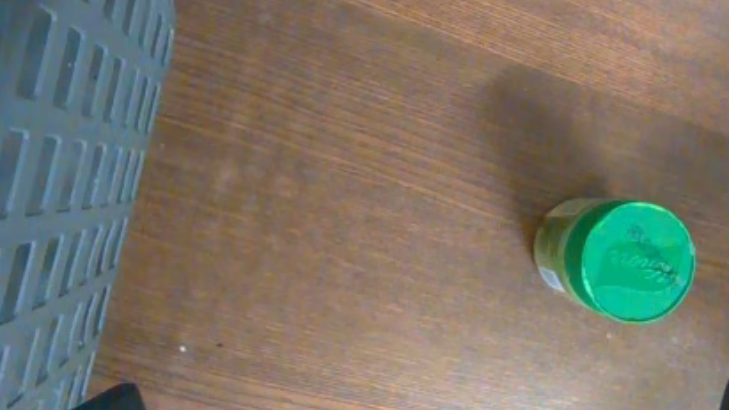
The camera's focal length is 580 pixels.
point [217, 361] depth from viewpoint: 37.3 centimeters.
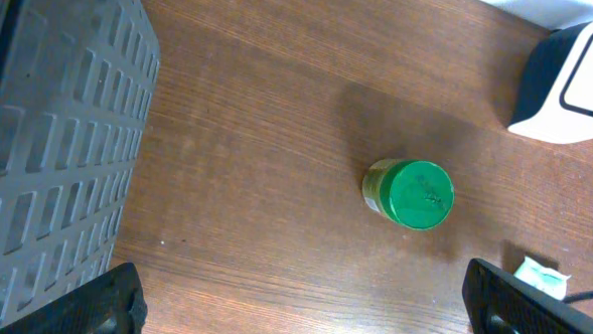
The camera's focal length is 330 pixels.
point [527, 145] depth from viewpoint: 41.2 centimeters.
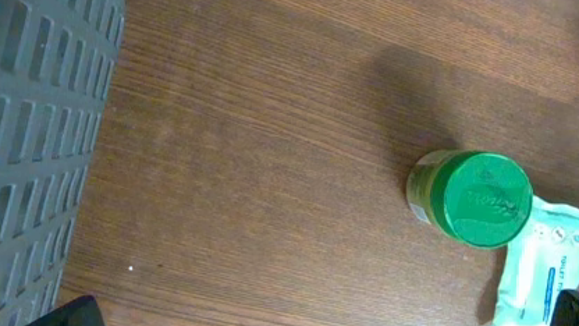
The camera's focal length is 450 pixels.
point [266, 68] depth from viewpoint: 37.2 centimeters.
